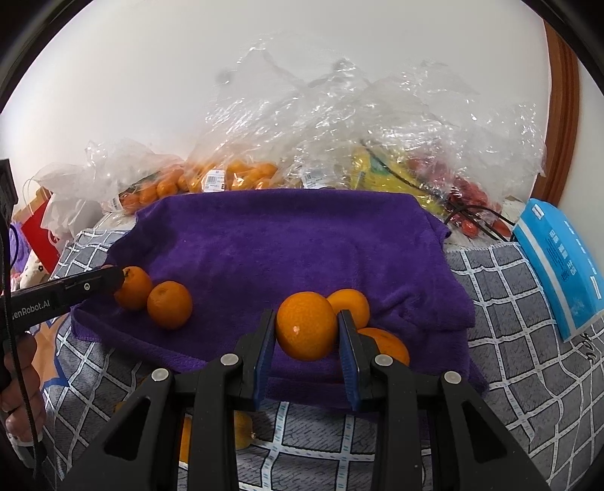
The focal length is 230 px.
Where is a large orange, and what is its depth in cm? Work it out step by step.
Pixel: (307, 324)
Endpoints: (275, 326), (337, 326)
Size in the image = 337 - 275 = 62 px
Physical size: about 2.9 cm
Depth = focal length * physical size / size in the image = 230 * 2.9 / 62 = 10.8 cm
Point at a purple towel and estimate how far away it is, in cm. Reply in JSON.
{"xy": [246, 249], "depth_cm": 23.5}
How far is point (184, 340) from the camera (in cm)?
15.9
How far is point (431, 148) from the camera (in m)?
0.224
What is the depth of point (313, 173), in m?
0.279
